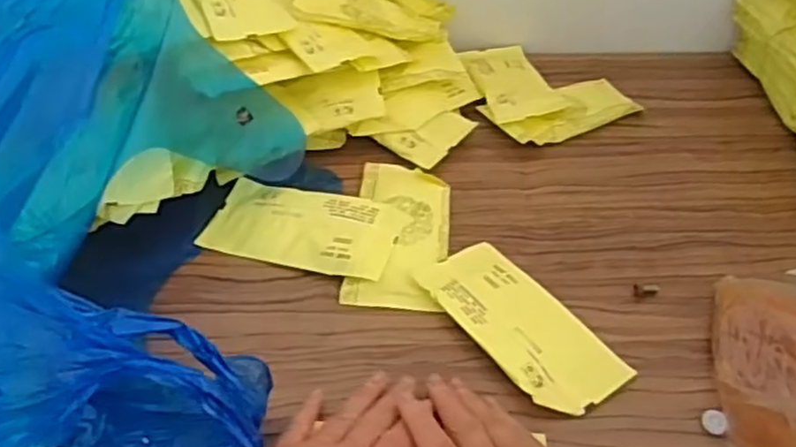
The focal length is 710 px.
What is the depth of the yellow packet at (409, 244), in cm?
63.1
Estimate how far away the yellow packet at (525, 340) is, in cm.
55.5
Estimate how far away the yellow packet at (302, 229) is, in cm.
63.4
